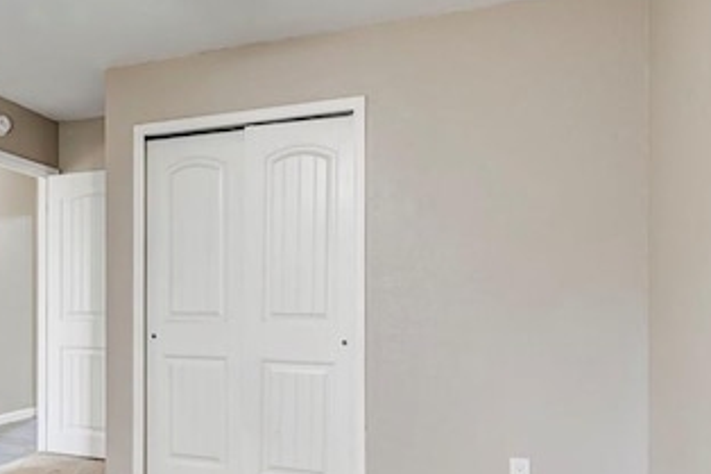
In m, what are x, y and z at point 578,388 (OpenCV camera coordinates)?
(0.94, 0.69, 2.60)

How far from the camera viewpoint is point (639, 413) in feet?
8.36

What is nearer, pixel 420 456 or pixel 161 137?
pixel 420 456

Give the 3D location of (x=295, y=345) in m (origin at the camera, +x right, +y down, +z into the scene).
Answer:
(-0.33, 0.58, 2.89)

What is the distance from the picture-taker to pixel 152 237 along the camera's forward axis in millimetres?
3136

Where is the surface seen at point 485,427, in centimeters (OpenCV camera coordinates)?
(58, 89, 264)

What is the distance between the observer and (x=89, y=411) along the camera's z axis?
3.66m

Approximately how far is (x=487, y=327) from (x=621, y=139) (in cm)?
96

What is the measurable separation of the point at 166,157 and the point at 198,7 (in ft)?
2.78

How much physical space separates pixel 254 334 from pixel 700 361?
1.89 metres

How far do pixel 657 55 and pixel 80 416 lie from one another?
12.7 ft

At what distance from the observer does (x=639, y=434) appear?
253 cm

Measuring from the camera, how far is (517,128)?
2.80 metres

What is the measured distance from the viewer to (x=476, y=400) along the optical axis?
266 cm

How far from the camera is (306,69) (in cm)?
304

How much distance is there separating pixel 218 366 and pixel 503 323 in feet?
4.91

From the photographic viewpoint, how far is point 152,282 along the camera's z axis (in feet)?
10.2

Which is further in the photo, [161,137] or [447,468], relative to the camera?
[161,137]

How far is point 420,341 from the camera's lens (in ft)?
9.02

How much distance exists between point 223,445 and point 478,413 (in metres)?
1.37
